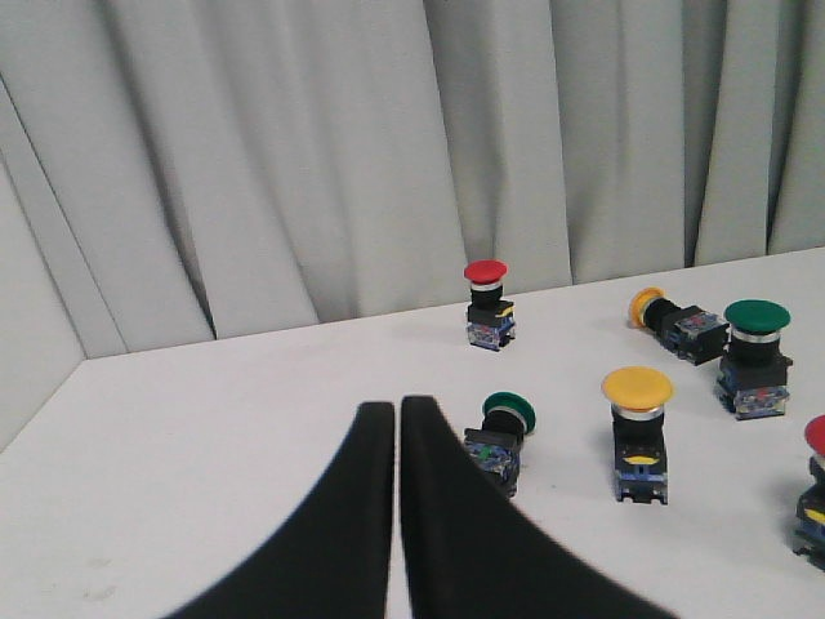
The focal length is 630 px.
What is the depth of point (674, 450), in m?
0.416
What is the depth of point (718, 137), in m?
0.606
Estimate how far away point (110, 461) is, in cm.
51.2
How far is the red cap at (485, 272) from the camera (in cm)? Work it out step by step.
Actual size ≈ 3.7 cm
Endpoints: (464, 272), (507, 272)
Size in the image = 507 − 464 = 43 px
Distance = focal length × actual size ÷ size in the image = 630 × 3.7 ÷ 43 = 54.2 cm
